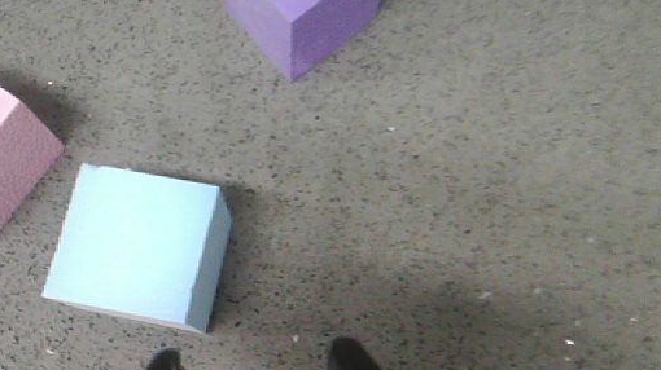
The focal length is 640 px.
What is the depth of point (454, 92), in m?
0.338
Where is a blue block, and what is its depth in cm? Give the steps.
Location: (139, 256)
Edges: (125, 315), (154, 175)
Apparent size = √((154 − 125)² + (315 − 175)²) = 143 px
Real size ≈ 6.0 cm
Distance from the camera = focal length × real size ÷ apparent size = 640 × 6.0 ÷ 143 = 26.9 cm
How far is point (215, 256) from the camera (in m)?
0.295
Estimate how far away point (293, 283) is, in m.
0.317
